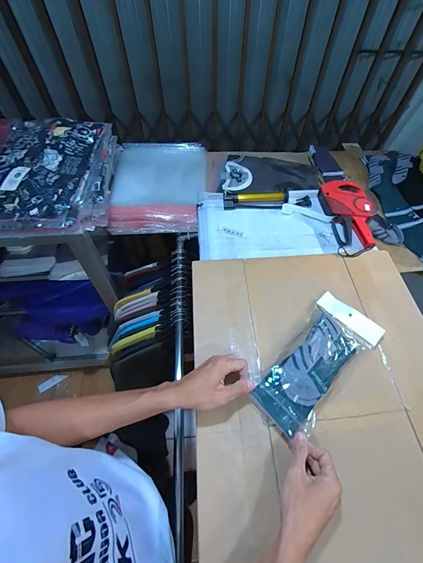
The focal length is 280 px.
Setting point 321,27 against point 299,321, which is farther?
point 321,27

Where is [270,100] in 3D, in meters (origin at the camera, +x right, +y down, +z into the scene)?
(0.372, -1.131, 1.636)

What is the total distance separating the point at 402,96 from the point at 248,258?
178.8 centimetres

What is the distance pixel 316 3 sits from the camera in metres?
1.25

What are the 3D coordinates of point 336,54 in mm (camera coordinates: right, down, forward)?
(702, -1278, 1428)

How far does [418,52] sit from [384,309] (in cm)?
175.3

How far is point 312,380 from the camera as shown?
0.52m

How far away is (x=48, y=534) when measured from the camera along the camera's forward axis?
26.6 centimetres

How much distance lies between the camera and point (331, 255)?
70.5 centimetres

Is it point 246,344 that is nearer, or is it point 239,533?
point 239,533

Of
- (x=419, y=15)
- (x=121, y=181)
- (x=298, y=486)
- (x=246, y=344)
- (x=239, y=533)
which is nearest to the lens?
(x=298, y=486)

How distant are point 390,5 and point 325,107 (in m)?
0.53

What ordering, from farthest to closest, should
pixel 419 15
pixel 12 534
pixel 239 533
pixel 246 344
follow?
pixel 419 15, pixel 246 344, pixel 239 533, pixel 12 534

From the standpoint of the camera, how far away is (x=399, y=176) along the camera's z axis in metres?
0.99

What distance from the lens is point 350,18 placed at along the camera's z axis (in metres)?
1.29

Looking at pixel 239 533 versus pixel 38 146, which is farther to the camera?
pixel 38 146

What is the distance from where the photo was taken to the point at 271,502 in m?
0.47

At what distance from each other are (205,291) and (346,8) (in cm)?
167.2

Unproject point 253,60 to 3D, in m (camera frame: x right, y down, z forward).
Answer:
(0.243, -1.281, 1.498)

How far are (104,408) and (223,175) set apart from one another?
2.686ft

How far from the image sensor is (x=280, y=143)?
71.64 inches

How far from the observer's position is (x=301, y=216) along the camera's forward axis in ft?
2.58

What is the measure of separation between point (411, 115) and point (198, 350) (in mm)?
1906
